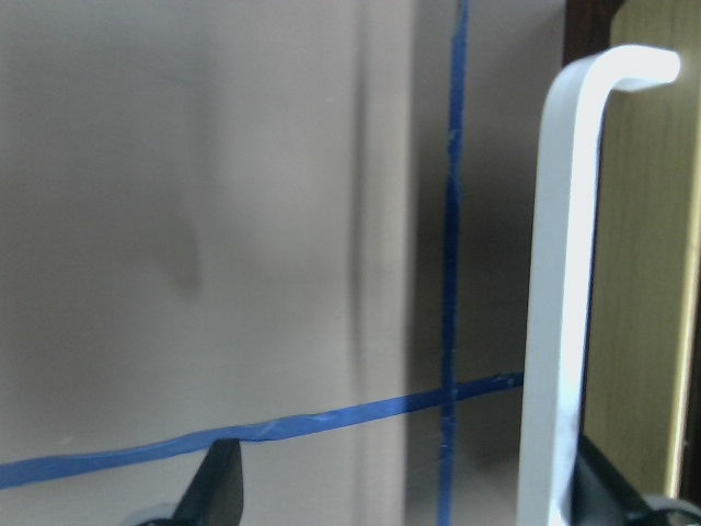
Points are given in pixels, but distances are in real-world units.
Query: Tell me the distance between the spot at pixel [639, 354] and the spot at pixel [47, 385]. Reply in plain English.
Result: My estimate is 0.216 m.
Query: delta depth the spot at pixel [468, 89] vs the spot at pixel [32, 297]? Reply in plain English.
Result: Roughly 0.089 m.
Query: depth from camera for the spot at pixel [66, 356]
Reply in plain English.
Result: Its depth is about 0.198 m.
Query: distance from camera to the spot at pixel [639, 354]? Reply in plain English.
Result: Depth: 0.167 m.
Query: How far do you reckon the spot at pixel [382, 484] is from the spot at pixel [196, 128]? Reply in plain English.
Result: Approximately 0.208 m.
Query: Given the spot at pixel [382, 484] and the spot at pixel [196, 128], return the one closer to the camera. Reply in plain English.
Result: The spot at pixel [196, 128].
